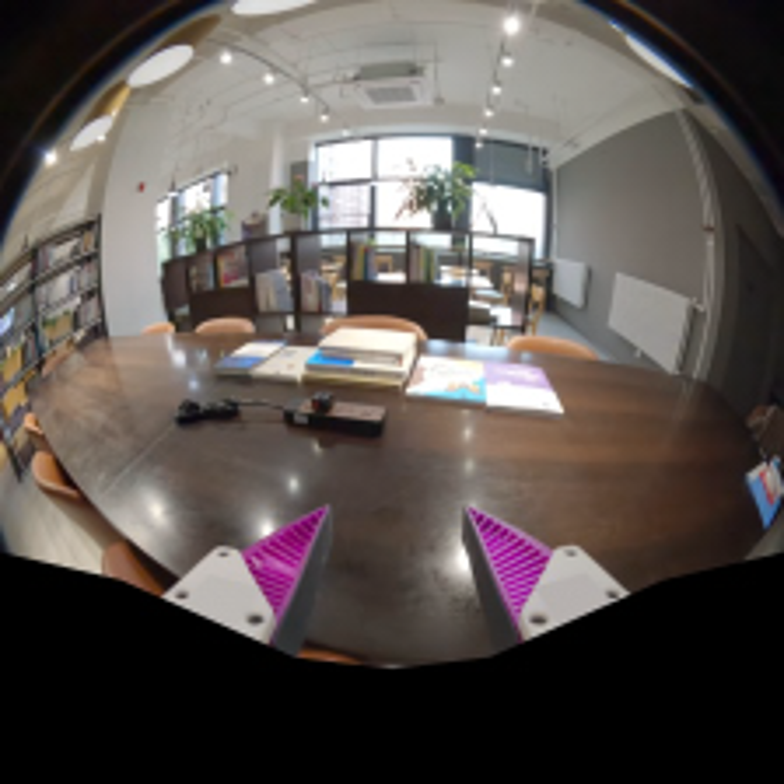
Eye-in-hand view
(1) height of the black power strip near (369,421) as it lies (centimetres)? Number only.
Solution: 3.1
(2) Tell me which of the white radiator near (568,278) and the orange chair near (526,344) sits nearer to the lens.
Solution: orange chair
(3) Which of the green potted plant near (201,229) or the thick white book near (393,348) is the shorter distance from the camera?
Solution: thick white book
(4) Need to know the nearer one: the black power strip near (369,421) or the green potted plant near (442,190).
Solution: black power strip
